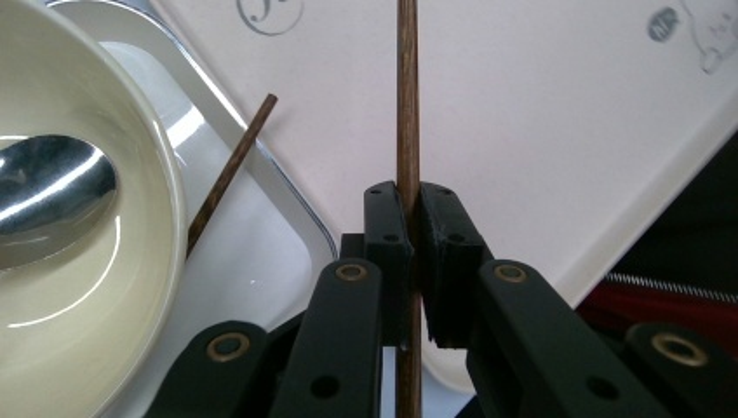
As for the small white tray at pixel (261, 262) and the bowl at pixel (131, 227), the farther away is the small white tray.
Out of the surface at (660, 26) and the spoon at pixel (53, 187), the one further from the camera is the surface at (660, 26).
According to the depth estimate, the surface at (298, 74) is 170 millimeters from the camera.
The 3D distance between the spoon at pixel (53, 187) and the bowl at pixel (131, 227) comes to 27 millimeters.
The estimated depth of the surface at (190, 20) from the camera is 155 millimeters.
